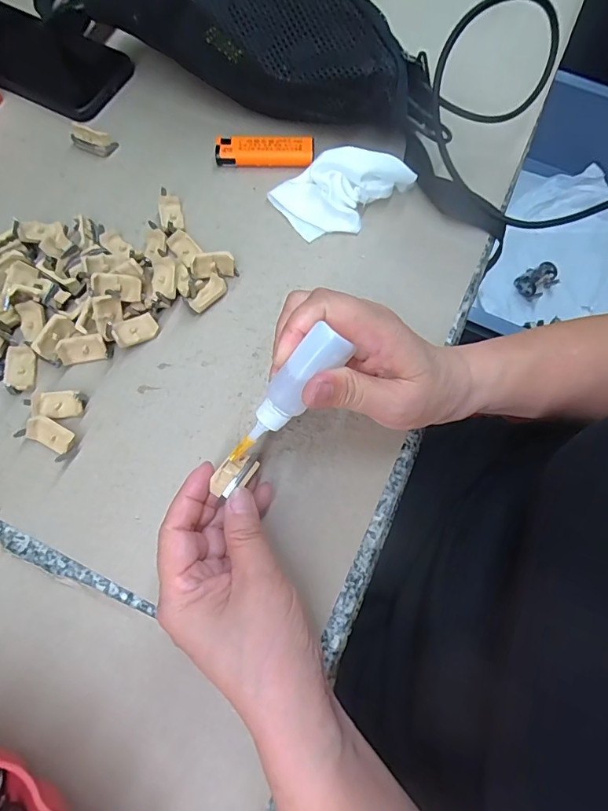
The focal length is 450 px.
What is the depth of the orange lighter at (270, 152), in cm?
37.6
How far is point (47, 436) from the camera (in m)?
0.285
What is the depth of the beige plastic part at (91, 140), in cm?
37.5
